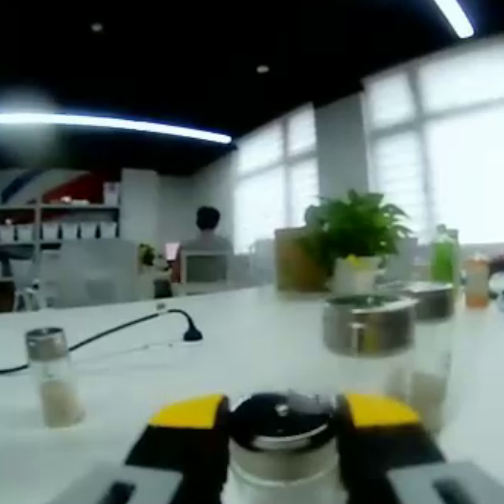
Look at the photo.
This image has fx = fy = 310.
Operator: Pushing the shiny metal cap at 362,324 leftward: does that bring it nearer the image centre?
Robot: yes
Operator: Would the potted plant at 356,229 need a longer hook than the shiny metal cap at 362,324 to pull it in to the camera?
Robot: yes
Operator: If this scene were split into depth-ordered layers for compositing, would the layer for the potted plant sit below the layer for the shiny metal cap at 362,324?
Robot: yes
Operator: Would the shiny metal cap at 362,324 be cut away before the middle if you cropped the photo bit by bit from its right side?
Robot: yes
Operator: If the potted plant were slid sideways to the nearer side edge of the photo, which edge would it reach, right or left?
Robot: right
